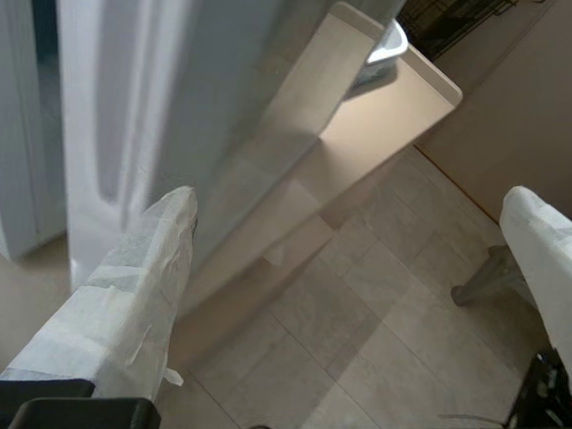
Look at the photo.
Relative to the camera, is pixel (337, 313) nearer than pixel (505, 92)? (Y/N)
Y
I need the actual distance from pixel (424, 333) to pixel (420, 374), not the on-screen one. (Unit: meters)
I get 0.17 metres.
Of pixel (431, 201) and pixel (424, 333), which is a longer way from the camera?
It would be pixel (431, 201).
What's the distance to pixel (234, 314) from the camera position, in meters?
0.94 metres, roughly.
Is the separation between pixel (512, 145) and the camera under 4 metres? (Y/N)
Y
